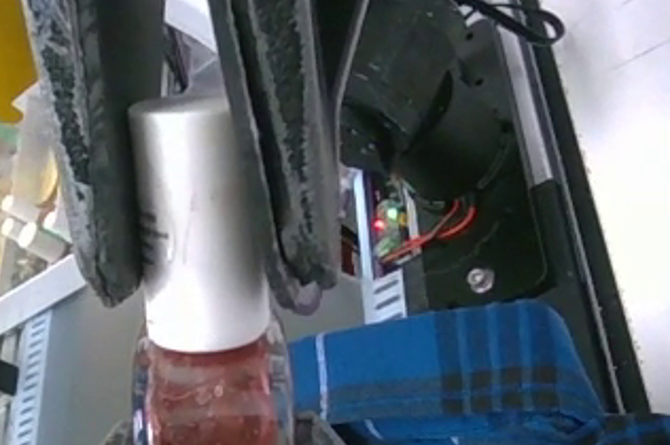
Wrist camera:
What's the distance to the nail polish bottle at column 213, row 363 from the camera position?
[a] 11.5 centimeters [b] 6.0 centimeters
[a]
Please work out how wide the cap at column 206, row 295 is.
1.3 centimeters.
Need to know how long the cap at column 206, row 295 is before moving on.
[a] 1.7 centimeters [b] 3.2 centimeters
[b]
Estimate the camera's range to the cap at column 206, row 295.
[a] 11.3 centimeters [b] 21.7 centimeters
[a]
